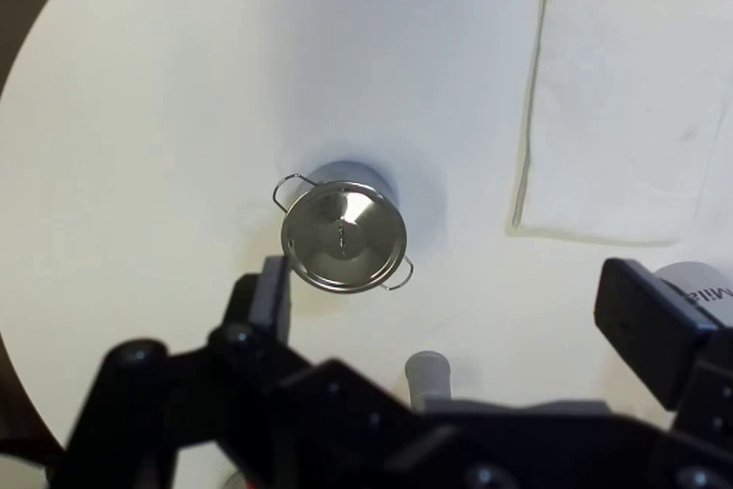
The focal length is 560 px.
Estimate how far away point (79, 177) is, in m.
0.528
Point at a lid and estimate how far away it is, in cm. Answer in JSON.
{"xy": [343, 262], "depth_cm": 44.5}
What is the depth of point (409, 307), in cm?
54.7
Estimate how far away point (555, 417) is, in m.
0.097
